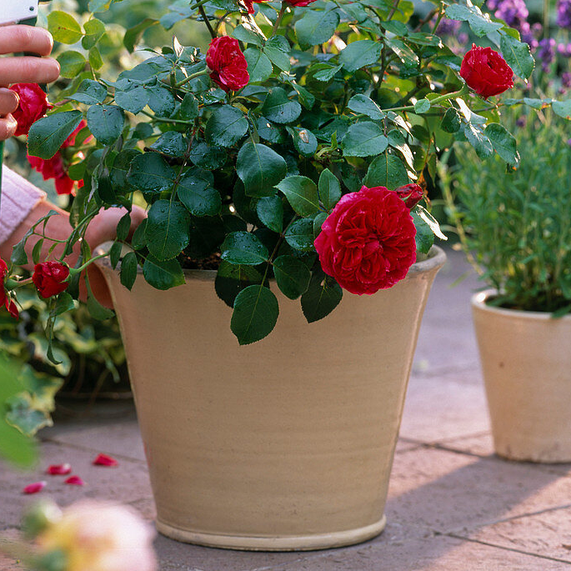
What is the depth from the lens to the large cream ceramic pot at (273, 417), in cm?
185.0
